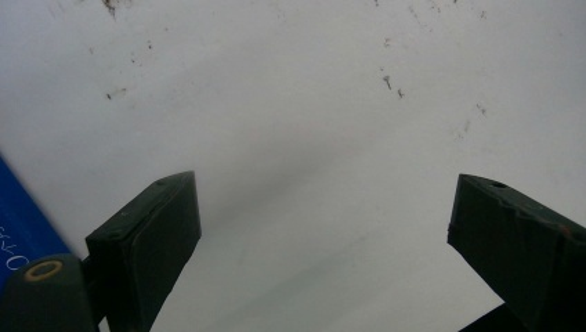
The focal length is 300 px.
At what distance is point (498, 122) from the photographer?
17.5cm

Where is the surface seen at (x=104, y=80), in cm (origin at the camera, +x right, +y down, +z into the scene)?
(-9.1, -4.1, 14.4)

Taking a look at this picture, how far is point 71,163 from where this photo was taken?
0.146 m

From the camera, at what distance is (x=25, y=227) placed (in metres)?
0.131

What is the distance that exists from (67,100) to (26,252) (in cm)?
7.0

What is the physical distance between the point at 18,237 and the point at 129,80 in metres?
0.082

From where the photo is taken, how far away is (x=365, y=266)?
17.5 centimetres

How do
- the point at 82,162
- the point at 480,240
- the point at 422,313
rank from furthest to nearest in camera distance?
1. the point at 422,313
2. the point at 82,162
3. the point at 480,240

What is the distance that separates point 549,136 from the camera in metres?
0.181

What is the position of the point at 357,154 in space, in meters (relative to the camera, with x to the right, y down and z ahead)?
(0.035, -0.007, 0.165)

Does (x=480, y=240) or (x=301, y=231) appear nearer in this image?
(x=480, y=240)

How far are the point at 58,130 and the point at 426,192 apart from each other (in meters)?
0.196

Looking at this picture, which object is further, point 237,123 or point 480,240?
point 237,123

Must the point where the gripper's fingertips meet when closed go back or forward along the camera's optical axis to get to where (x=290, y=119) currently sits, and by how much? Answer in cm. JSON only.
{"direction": "forward", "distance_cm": 4.5}

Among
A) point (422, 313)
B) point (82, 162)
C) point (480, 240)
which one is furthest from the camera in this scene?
point (422, 313)

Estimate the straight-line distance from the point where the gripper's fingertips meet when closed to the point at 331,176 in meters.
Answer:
0.053

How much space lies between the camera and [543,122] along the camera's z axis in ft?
0.587

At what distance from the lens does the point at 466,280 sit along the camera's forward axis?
18.5cm

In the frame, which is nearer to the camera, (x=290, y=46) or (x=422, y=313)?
(x=290, y=46)

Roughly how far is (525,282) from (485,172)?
132 millimetres

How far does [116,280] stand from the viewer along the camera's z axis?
0.061 m

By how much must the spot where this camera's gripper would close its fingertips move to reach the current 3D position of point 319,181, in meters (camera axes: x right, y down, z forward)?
(0.005, 0.001, 0.051)

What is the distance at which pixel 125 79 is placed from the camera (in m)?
0.145

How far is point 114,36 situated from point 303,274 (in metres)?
0.156

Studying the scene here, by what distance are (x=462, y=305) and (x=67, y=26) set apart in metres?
0.265

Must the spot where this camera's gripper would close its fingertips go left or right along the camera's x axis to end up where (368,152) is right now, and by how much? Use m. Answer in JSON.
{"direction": "right", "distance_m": 0.032}

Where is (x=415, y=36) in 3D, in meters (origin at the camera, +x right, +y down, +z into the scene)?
(0.066, -0.070, 0.162)
